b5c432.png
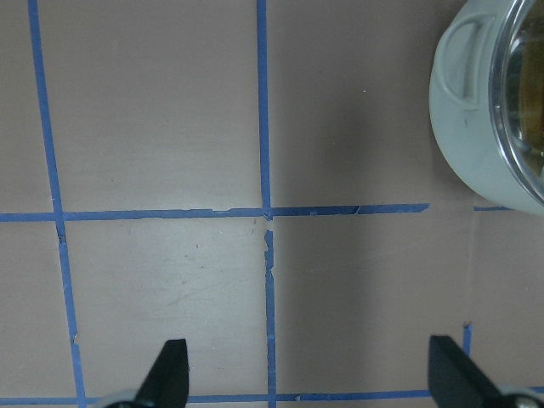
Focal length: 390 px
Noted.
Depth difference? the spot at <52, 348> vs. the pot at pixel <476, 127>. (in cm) 14.8 cm
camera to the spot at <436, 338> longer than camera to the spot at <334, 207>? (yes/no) no
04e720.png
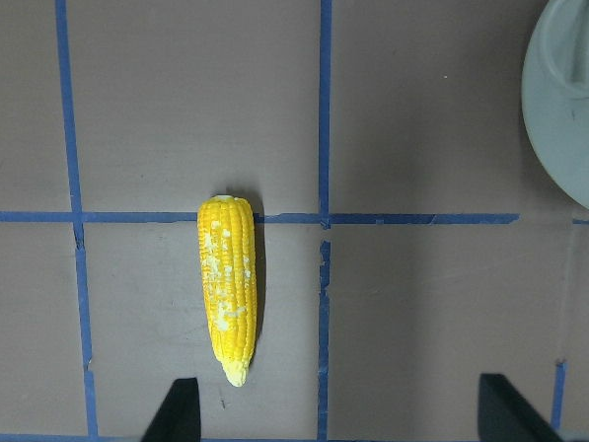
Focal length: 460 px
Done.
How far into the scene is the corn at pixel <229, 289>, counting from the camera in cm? 40.2 cm
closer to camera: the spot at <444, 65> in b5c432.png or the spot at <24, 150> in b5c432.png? the spot at <444, 65> in b5c432.png
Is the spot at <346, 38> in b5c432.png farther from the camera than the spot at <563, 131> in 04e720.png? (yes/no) yes
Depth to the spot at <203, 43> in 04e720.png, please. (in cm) 41.6 cm
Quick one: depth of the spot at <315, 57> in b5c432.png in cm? 41.9 cm
